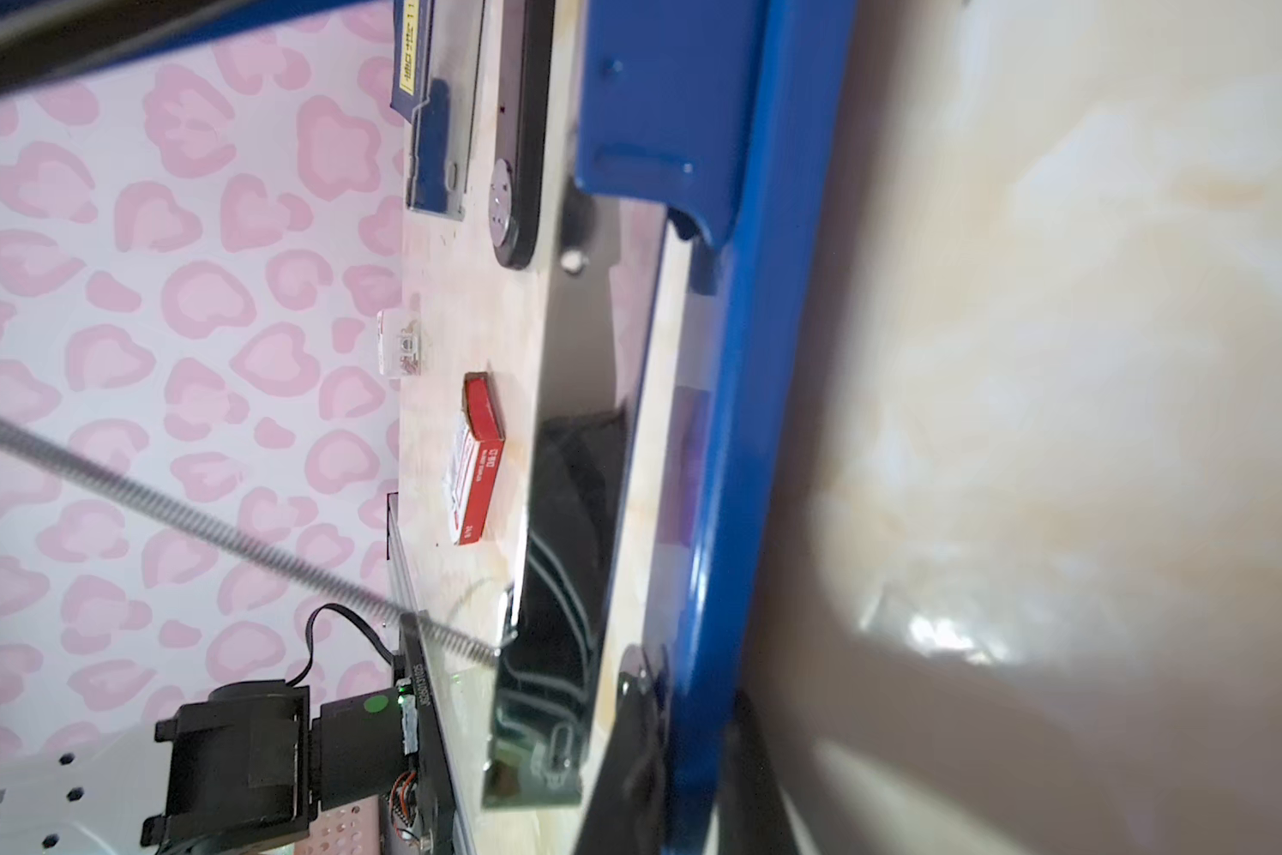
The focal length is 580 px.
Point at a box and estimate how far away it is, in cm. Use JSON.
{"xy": [478, 444], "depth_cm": 23.9}
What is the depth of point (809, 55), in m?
0.066
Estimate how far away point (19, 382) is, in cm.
51.9
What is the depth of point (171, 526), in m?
0.599
